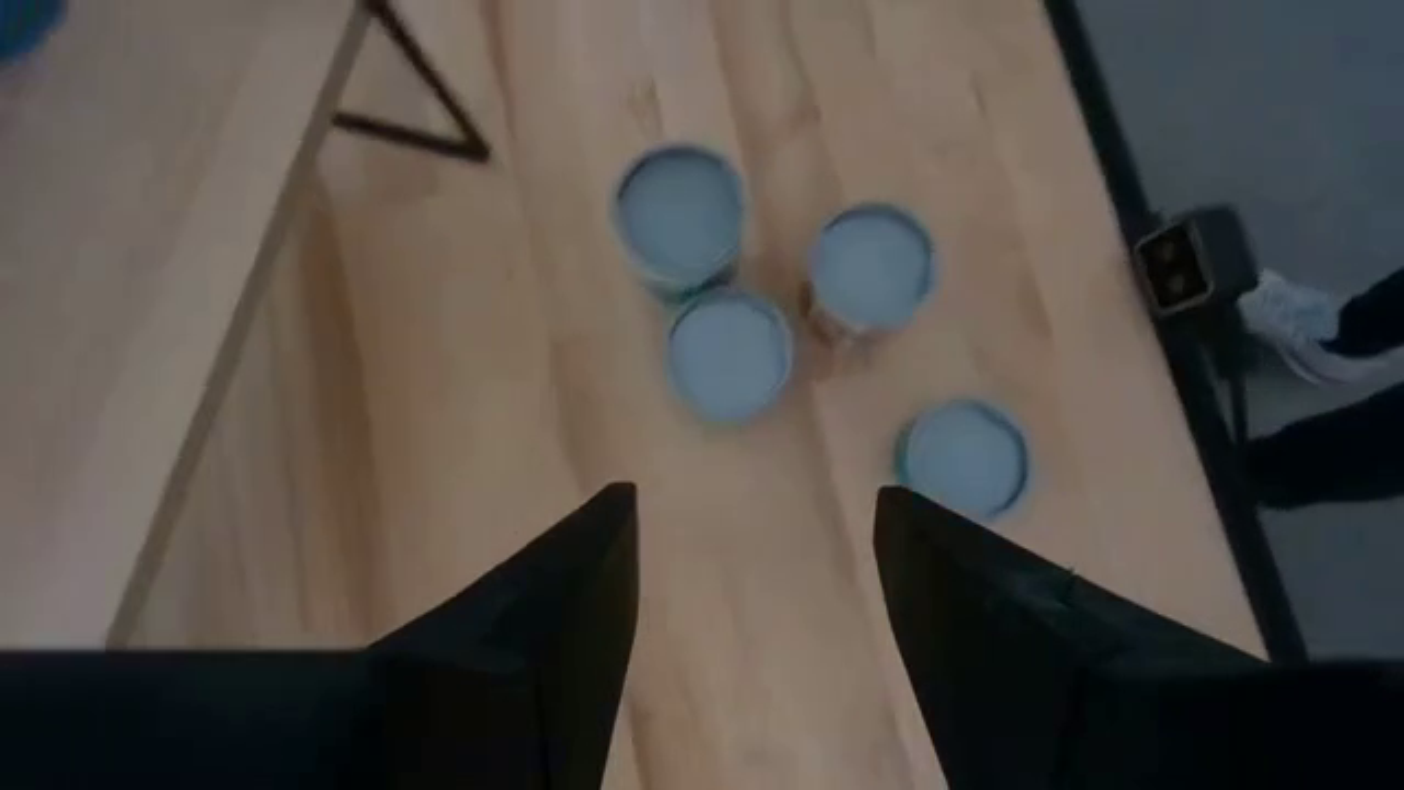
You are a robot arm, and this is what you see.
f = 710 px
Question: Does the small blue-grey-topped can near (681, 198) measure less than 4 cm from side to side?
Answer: no

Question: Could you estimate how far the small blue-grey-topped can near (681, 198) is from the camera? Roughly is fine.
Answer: 13 in

